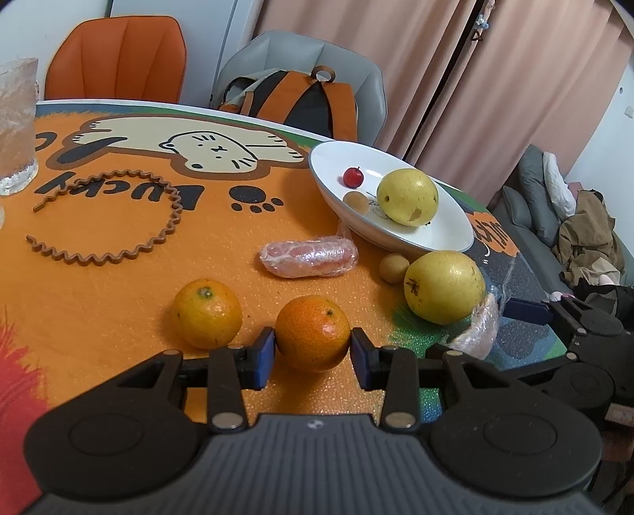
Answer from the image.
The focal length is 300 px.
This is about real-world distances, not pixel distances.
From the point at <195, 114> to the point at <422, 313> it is 0.417 meters.
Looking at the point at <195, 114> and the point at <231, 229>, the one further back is the point at <195, 114>.
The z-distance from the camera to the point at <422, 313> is 0.214 meters.
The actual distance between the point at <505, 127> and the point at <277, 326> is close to 1.973 meters.
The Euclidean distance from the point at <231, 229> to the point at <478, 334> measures 0.211 meters.
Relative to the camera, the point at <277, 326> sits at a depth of 0.144 meters.
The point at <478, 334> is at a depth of 0.186 meters.
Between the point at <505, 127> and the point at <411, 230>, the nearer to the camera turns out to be the point at <411, 230>.
